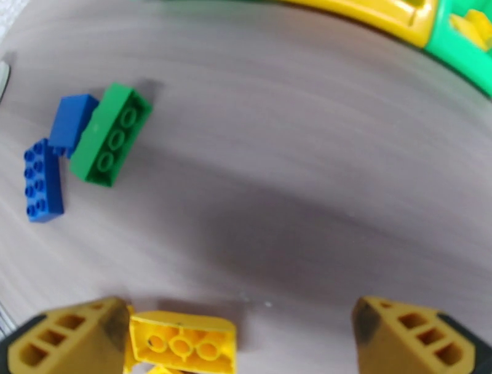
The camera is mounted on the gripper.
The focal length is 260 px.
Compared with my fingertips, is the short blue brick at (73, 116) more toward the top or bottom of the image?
top
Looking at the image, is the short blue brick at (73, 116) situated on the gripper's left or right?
left
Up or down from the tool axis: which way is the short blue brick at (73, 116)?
up
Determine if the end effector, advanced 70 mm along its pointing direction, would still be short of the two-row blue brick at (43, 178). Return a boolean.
true
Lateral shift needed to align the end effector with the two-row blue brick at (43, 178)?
left by 16.0 cm
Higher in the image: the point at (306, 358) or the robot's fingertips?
the robot's fingertips
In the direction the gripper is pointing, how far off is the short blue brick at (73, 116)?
8.9 cm
